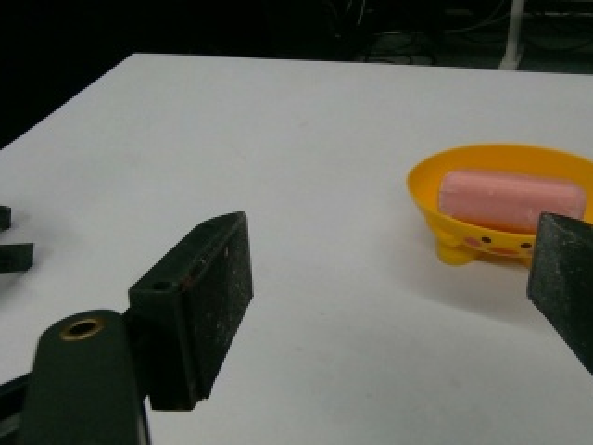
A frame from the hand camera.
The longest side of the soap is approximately 7.4 centimeters.
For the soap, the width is 3.0 centimeters.
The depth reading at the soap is 21.6 centimeters.
